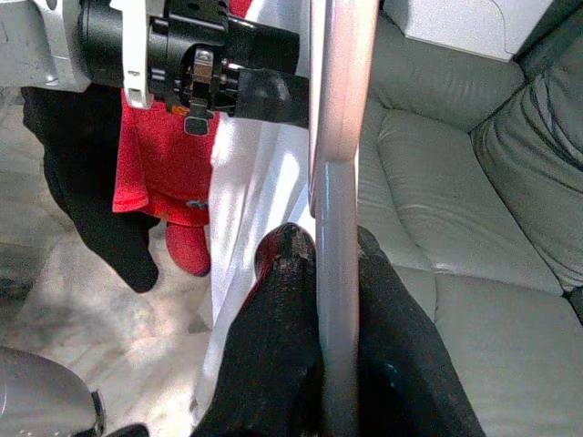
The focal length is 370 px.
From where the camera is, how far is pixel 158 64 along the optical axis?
165 mm

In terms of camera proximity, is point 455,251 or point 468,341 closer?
point 468,341

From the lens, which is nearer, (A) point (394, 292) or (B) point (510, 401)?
(A) point (394, 292)

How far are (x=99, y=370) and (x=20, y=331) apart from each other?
0.20 metres

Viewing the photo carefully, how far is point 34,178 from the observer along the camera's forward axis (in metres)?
1.07

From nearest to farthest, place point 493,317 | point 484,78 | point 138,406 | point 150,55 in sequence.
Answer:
point 150,55 < point 493,317 < point 138,406 < point 484,78

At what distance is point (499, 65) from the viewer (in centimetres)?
92.9

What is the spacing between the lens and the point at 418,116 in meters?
0.93

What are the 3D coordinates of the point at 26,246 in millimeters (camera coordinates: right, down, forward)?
(-659, 76, 919)

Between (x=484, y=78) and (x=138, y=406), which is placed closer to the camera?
(x=138, y=406)

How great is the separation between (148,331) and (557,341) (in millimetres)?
780

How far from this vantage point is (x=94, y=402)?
44.3cm

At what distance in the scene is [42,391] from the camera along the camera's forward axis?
1.155 feet

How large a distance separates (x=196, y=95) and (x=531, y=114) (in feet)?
2.90

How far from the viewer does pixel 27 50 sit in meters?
0.15

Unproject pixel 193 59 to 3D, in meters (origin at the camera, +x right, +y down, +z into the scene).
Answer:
(-0.044, -0.072, 0.168)

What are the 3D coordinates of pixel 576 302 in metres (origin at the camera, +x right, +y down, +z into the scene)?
(0.518, 0.157, 0.659)

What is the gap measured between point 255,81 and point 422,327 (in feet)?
0.46

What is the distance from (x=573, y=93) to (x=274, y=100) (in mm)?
868

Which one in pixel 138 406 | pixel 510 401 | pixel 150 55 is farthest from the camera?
pixel 138 406

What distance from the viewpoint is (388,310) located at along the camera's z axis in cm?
6.2

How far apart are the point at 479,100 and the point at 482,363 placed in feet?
2.20

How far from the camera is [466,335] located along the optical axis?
1.788 feet
